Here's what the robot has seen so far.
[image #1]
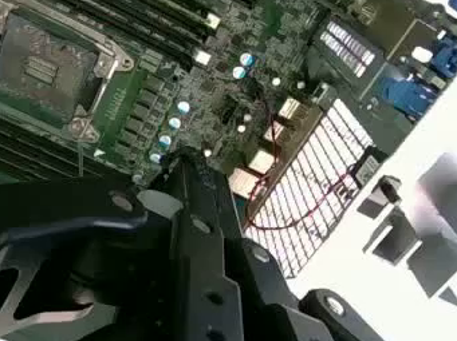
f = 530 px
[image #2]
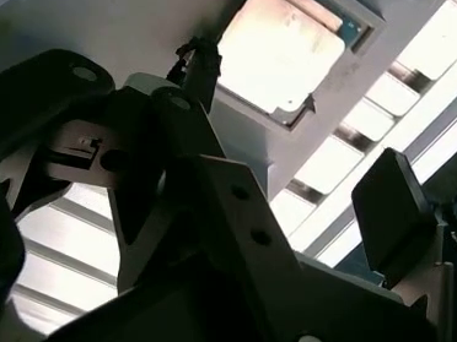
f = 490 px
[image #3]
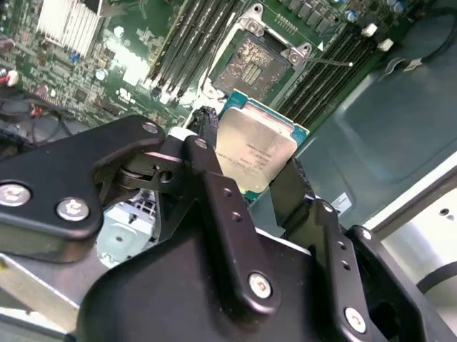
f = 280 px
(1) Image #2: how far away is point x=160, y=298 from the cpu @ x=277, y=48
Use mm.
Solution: Best guess: 135 millimeters.
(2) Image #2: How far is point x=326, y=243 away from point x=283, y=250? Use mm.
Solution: I'd say 202 millimeters.
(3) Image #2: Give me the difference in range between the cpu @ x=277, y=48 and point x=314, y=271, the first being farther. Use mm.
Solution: Approximately 103 millimeters.
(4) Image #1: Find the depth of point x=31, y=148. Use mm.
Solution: Around 356 millimeters.
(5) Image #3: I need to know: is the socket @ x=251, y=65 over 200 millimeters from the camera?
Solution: yes
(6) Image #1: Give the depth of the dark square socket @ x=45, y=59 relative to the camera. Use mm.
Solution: The camera is 331 millimeters from the dark square socket @ x=45, y=59.
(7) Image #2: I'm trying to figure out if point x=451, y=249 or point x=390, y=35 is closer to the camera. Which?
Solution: Point x=451, y=249 sits closer.
